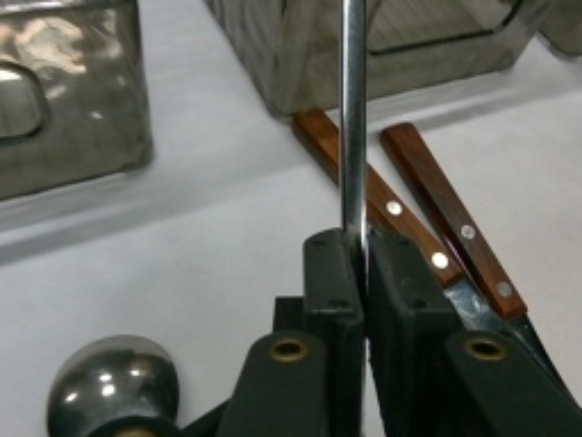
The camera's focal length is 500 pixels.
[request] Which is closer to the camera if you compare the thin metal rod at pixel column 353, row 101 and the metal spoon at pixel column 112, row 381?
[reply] The thin metal rod
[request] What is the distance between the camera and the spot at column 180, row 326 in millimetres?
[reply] 168 millimeters
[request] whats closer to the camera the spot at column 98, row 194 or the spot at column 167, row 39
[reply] The spot at column 98, row 194
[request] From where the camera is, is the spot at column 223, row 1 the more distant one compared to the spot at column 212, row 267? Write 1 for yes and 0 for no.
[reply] 1
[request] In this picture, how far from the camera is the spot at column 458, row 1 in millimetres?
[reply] 268 millimeters
